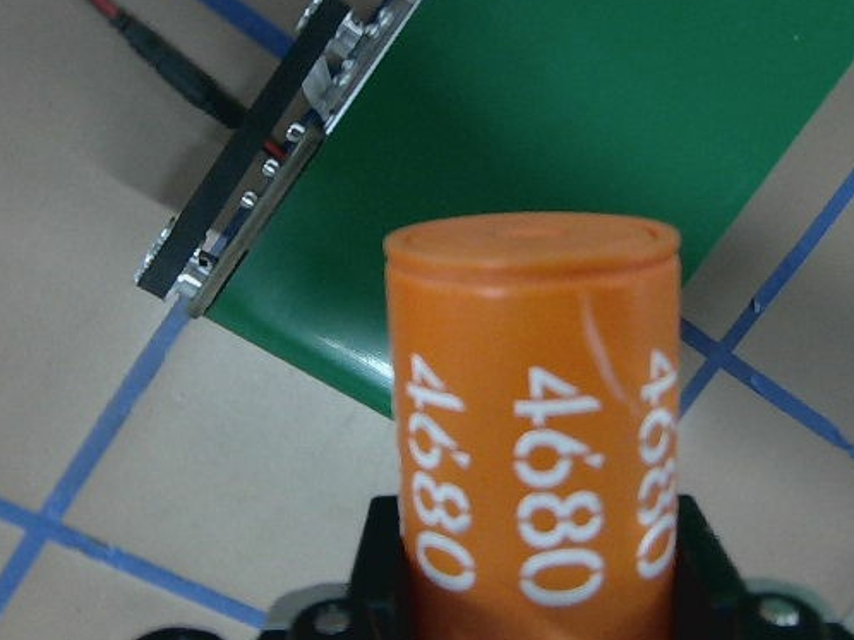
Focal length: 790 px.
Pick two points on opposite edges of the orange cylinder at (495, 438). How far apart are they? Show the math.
Real size ≈ 4.4 cm
Opposite edges: (396, 438), (676, 438)
Size in pixels = 676 − 396 = 280 px
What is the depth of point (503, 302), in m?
0.110
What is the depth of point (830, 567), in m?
0.442
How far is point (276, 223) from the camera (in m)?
0.267
